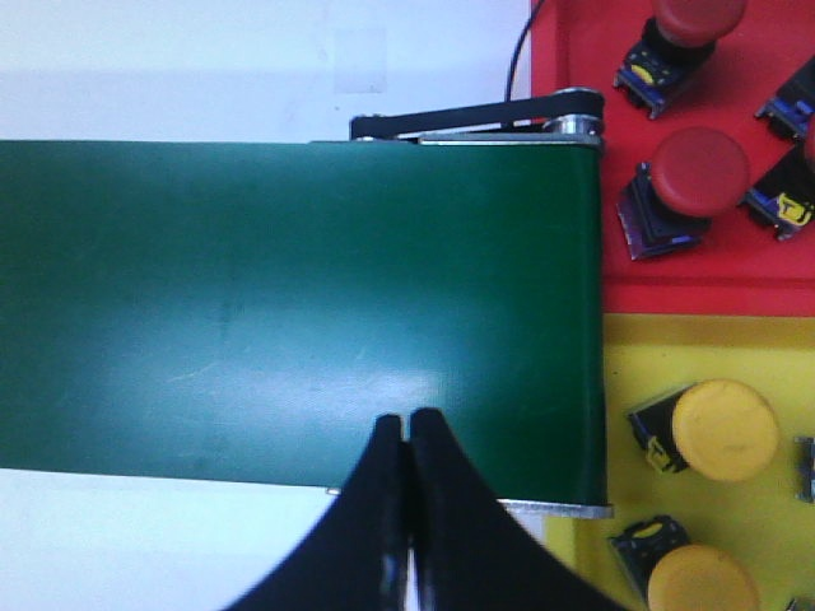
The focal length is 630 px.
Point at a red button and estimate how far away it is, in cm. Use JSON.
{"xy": [701, 171], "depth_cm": 25.5}
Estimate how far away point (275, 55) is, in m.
0.372
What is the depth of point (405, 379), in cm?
26.1
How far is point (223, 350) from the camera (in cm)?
27.0
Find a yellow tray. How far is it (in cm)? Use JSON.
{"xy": [754, 518], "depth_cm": 29.8}
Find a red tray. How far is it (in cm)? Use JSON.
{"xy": [743, 273], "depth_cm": 31.8}
